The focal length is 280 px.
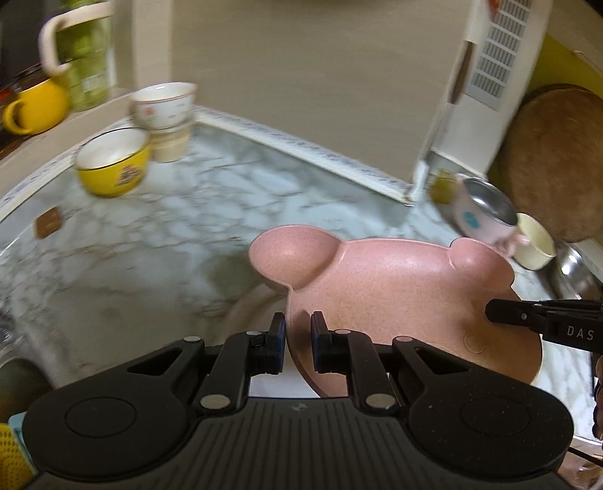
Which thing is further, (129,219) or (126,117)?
(126,117)

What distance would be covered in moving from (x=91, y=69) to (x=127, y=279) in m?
0.372

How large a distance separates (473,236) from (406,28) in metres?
0.342

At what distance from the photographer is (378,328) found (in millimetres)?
190

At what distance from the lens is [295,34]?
0.301 metres

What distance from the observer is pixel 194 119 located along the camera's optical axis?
44.6cm

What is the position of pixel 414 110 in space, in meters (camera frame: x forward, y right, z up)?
(0.301, 0.146, 0.177)

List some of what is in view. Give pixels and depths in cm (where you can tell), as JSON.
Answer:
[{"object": "pink bear-shaped plate", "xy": [396, 287], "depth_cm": 21.2}, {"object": "yellow mug", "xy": [36, 107]}, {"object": "yellow bowl", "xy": [113, 162]}, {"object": "marble counter", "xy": [158, 241], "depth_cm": 33.6}, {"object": "white bowl", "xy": [164, 104], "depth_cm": 35.8}, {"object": "round wooden board", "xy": [554, 162]}]

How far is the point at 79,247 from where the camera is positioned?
307 millimetres

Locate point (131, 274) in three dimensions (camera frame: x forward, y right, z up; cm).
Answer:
(29.7, -20.1, -2.8)

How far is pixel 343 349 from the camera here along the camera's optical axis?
102 millimetres

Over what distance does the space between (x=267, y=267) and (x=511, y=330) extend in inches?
8.15

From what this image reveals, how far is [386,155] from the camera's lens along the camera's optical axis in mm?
362

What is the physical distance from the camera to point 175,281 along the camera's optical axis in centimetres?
30.3

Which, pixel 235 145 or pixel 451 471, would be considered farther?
pixel 235 145

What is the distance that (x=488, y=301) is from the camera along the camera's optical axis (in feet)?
0.660

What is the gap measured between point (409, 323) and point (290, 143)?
33.4 cm
